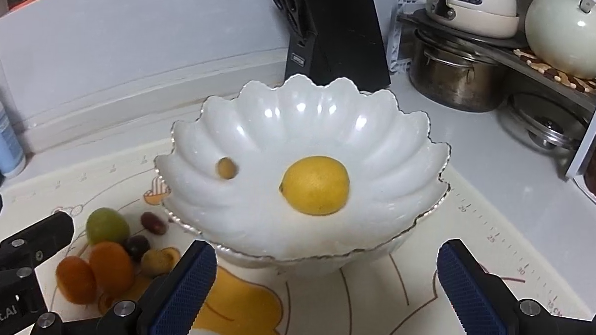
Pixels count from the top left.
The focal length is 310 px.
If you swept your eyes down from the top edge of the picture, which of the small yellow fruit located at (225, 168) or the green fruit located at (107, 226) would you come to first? the small yellow fruit
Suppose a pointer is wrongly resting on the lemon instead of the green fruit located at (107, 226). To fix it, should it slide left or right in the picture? left
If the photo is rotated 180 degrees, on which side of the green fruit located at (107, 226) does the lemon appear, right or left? left
